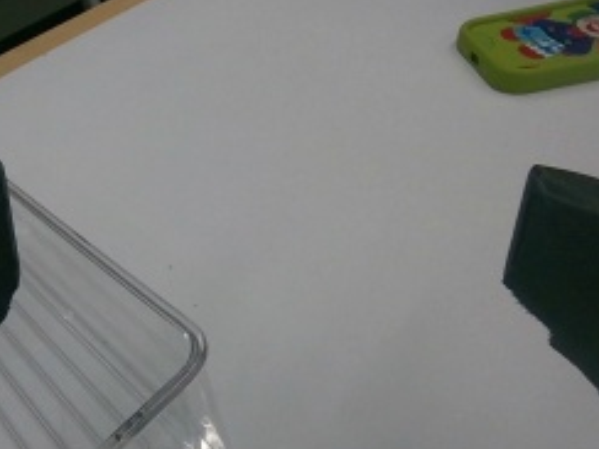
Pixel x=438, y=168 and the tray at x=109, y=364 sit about 0.179 meters from each other.
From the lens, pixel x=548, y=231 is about 0.088 meters away.
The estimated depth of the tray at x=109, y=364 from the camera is 0.202 meters.
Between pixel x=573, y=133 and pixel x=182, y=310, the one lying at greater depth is pixel x=573, y=133.
